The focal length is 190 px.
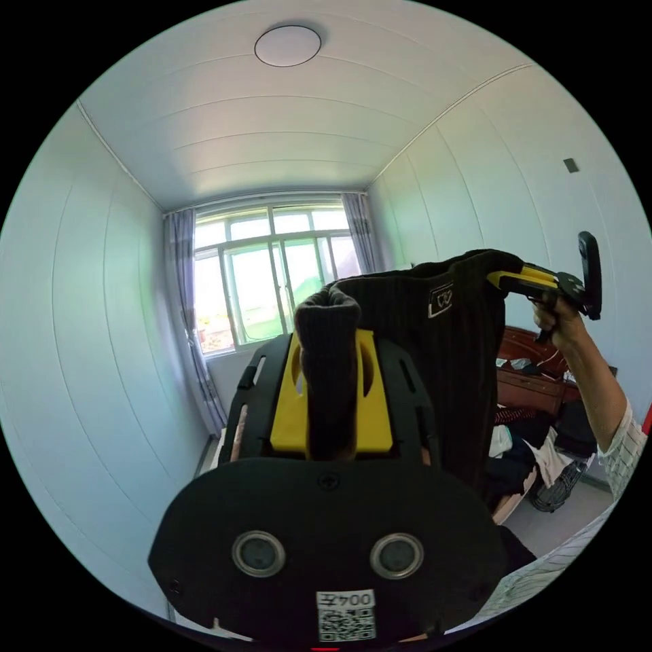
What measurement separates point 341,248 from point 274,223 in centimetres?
128.7

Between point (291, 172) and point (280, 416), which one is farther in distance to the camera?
point (291, 172)

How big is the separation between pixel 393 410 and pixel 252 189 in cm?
368.8

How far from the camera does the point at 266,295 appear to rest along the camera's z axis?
114.51 inches

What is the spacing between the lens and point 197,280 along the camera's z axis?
2.548m

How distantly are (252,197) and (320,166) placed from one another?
125.4cm

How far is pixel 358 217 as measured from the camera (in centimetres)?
317.3

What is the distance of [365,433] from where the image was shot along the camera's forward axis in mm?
64

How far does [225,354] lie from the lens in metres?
2.652

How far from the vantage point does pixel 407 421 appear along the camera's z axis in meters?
0.067

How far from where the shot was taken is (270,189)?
8.737ft

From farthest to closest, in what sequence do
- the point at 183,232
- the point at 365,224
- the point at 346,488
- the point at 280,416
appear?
the point at 365,224, the point at 183,232, the point at 280,416, the point at 346,488

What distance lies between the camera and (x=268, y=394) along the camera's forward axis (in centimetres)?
7.7

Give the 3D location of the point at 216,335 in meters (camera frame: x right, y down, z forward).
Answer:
(-1.766, 0.054, 2.659)

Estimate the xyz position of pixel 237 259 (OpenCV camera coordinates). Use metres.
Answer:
(-1.503, -1.176, 2.755)

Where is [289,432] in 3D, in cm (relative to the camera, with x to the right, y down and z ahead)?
(-1.5, 3.7, 6.5)

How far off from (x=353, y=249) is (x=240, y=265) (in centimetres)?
201.7

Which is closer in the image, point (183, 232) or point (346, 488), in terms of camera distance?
point (346, 488)

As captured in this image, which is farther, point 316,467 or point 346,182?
point 346,182

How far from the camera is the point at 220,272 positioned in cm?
266.1

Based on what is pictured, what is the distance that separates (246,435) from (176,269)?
3399 mm

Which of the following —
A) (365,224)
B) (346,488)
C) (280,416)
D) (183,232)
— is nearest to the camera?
(346,488)

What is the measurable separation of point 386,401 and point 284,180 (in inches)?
142.56
